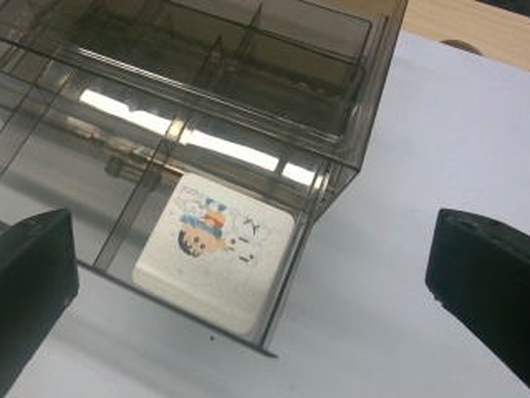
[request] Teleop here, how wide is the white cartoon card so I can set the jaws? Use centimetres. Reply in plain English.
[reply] Something like 5.7 cm.
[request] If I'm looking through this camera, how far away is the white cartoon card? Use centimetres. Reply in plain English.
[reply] Estimated at 15.5 cm.
